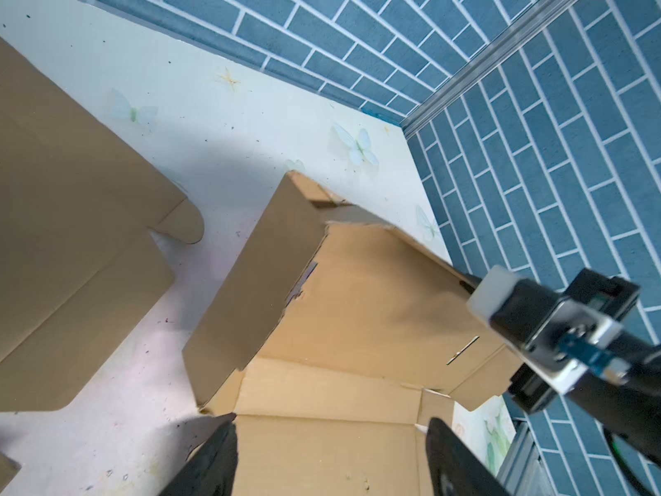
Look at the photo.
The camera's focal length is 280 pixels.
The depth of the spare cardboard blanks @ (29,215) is 20.8 centimetres.
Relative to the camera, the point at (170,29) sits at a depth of 38.8 centimetres.
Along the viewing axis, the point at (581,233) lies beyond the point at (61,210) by 32.0 centimetres.
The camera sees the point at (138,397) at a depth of 20.7 centimetres.
